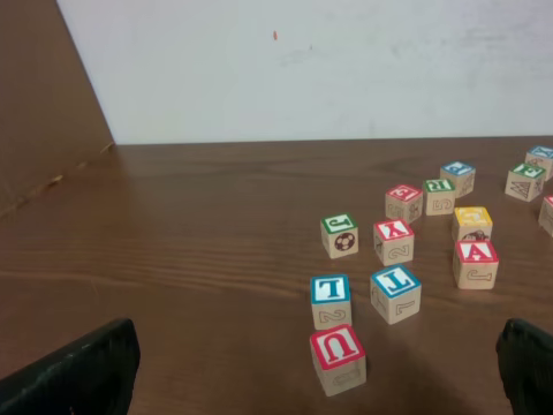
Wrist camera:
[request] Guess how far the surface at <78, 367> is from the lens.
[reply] 7.9 cm
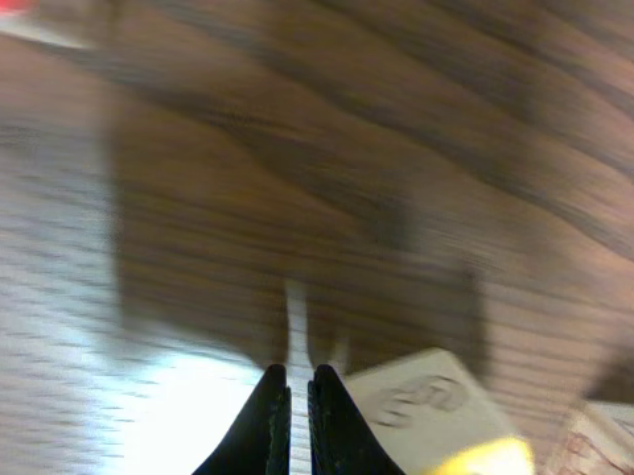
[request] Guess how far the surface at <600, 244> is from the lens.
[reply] 10.7 cm
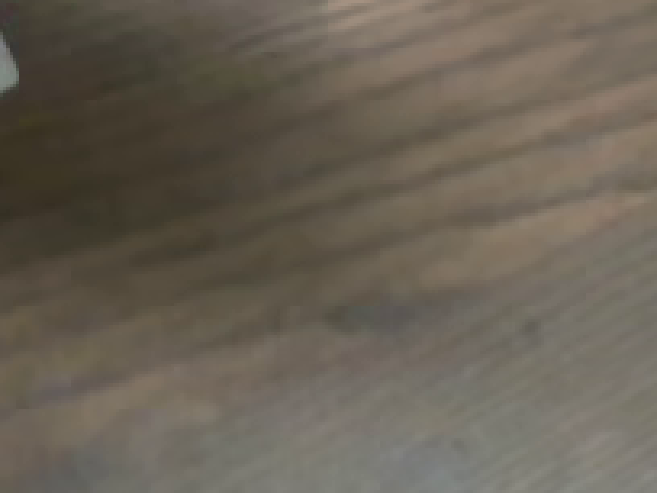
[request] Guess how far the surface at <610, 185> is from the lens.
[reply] 29.9 cm
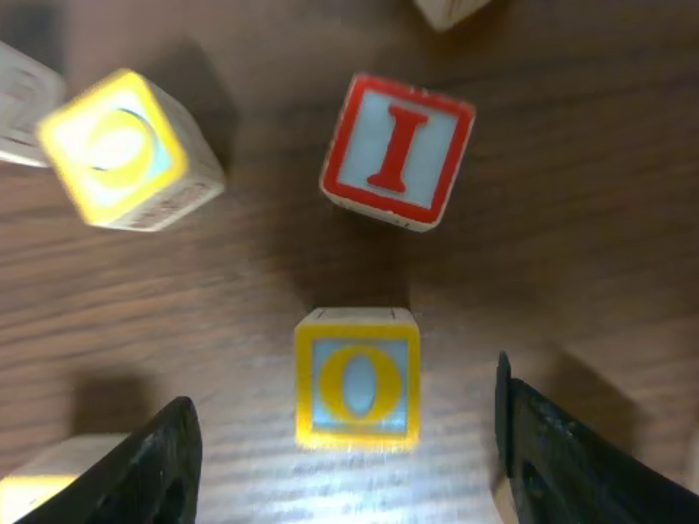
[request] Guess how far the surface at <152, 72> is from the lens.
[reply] 14.6 cm
